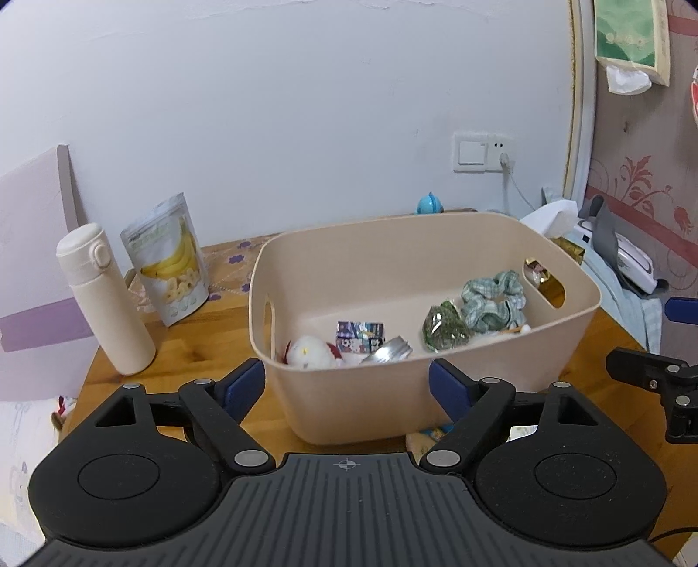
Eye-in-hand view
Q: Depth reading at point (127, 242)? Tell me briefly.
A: Point (127, 242) sits about 33.1cm away.
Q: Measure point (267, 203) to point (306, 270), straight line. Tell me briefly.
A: About 29.6cm apart.
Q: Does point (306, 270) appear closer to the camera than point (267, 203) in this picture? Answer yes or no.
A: Yes.
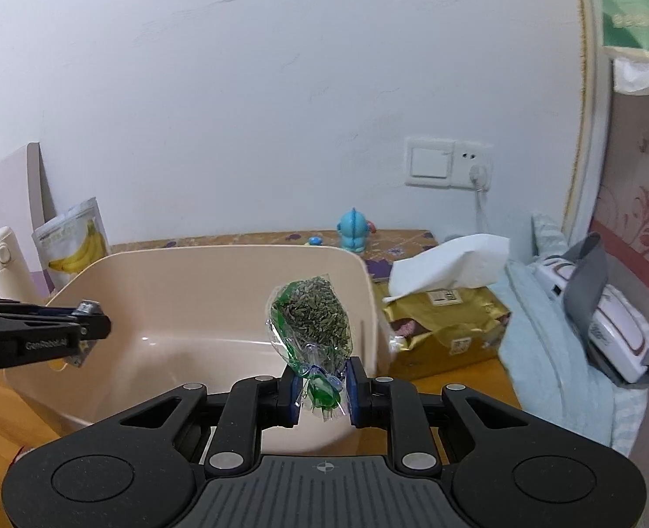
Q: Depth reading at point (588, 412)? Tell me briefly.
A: Point (588, 412) sits about 29.6cm away.
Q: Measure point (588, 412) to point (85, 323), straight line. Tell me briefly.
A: About 55.4cm apart.
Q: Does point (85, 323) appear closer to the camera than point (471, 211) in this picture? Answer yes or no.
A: Yes.
